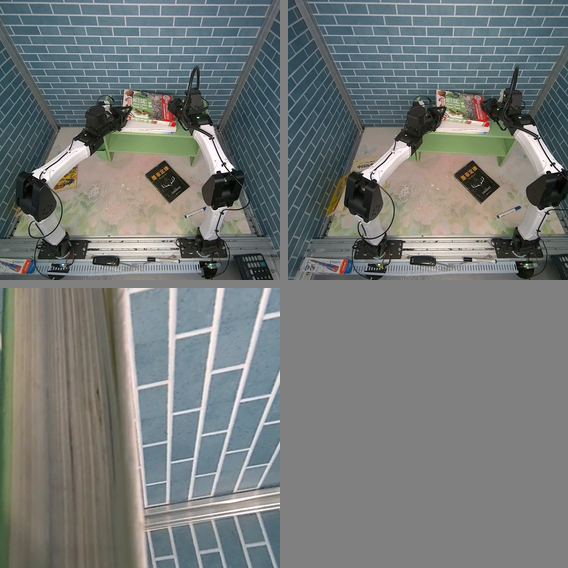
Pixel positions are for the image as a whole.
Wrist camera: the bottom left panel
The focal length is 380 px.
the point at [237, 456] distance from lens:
636 mm.
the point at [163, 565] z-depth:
717 mm.
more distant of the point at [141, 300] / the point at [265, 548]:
The point at [265, 548].
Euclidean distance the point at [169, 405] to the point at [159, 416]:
24 mm.
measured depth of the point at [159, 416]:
512 mm.
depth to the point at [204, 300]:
379 mm.
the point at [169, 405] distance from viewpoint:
495 mm.
